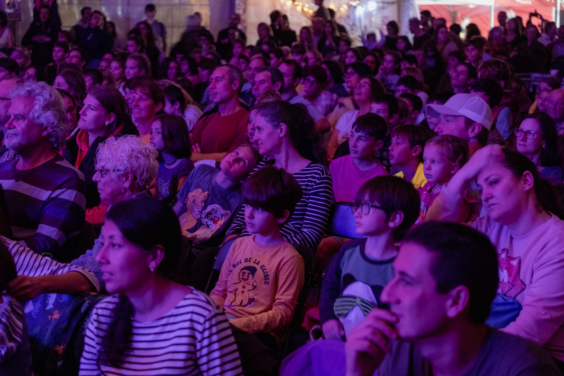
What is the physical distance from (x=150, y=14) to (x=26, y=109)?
9.68 metres

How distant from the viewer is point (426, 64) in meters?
9.97

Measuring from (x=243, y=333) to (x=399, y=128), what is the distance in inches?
99.1

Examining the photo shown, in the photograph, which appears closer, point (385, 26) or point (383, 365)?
point (383, 365)

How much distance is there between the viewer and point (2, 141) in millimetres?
3664

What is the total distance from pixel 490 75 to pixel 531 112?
1085 mm

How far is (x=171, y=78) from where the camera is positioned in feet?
29.1

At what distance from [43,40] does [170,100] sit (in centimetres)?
518

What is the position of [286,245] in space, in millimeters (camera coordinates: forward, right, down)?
(2605, 21, 252)

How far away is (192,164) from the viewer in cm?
396

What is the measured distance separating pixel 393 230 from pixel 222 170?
1428mm

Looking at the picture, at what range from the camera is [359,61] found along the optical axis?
8.22 meters

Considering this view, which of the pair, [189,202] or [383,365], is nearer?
[383,365]

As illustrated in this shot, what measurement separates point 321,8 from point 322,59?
15.7 ft

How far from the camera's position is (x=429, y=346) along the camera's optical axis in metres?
1.37

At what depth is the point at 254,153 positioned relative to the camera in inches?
135

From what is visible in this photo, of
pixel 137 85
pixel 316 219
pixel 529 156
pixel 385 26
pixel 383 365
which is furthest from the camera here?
pixel 385 26

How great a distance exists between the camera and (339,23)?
14156 mm

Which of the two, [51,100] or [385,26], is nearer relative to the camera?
[51,100]

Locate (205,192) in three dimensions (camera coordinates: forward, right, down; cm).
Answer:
(347, -44, 3)

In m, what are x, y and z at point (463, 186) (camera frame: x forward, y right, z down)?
(2.41, 0.73, -0.01)

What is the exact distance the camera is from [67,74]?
468 centimetres

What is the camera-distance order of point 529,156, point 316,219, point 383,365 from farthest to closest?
point 529,156 > point 316,219 > point 383,365
